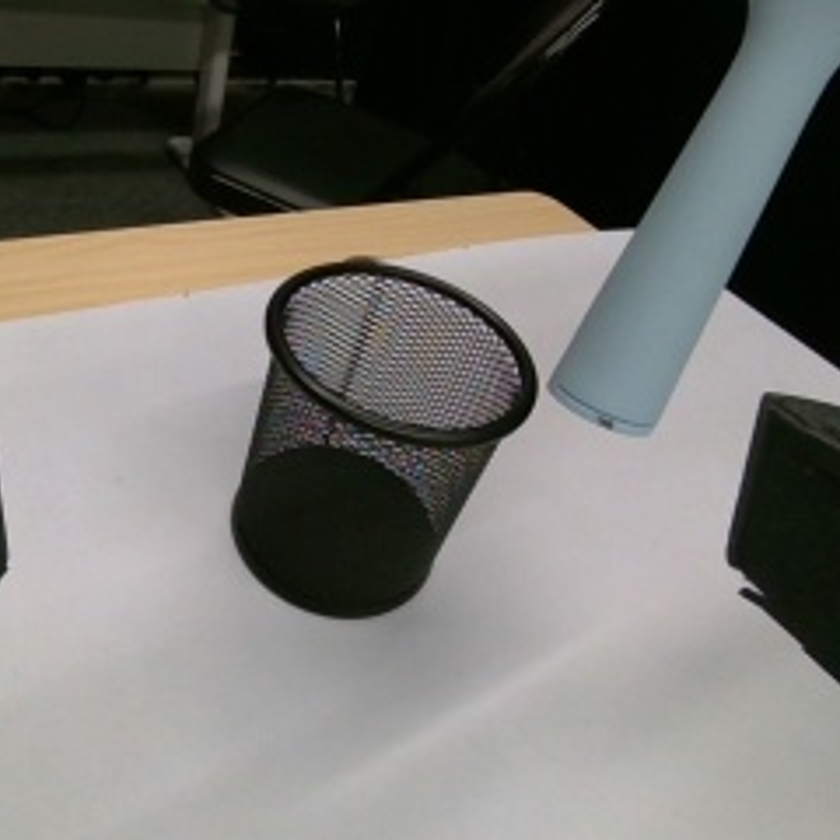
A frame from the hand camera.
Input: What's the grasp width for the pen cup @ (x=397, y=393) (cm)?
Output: 7.5
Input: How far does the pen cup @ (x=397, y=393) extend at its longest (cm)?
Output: 12.7
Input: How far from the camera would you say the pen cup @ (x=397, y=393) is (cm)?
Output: 30.1
